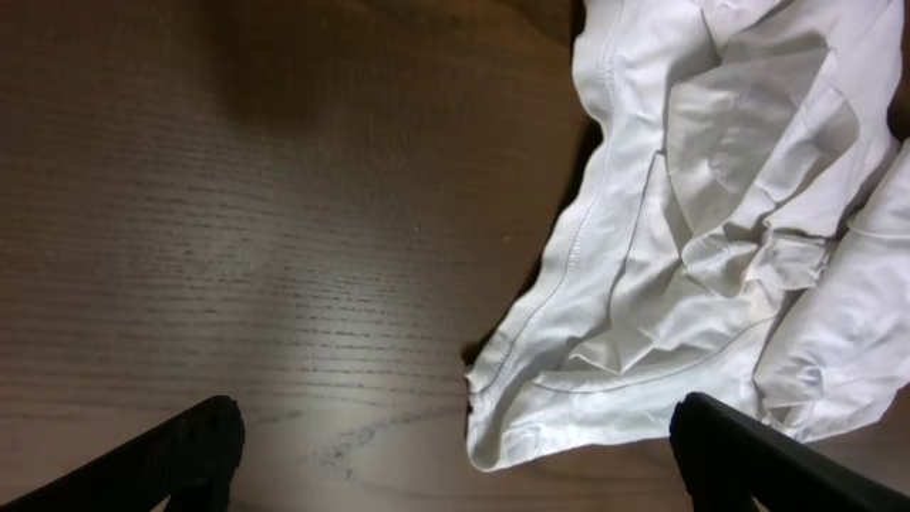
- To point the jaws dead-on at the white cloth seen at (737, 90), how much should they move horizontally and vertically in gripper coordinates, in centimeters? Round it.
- Move 11 cm to the right and 5 cm up.
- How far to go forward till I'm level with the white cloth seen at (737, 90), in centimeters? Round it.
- Approx. 13 cm.
